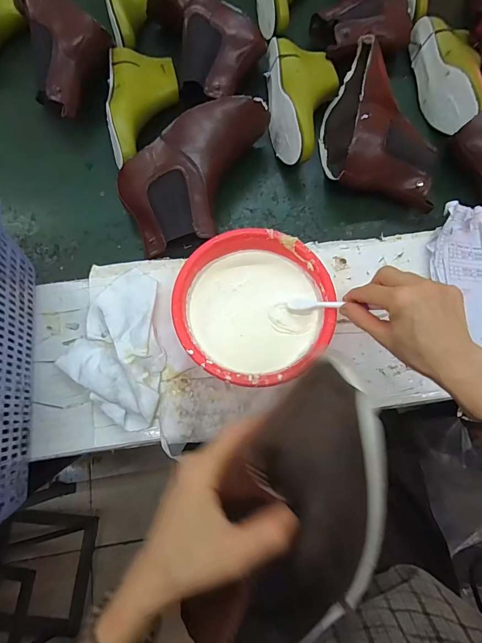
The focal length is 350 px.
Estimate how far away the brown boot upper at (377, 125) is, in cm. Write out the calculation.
Opposite edges: (372, 35), (372, 193)
True size: about 25.1 cm
Size in the image = 193 - 35 = 158 px
Distance from the camera = focal length * true size / size in the image = 350 * 25.1 / 158 = 55.6 cm
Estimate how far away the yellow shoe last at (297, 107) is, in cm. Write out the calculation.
Opposite edges: (287, 39), (287, 165)
True size: about 21.0 cm
Size in the image = 165 - 39 = 126 px
Distance from the camera = focal length * true size / size in the image = 350 * 21.0 / 126 = 58.3 cm
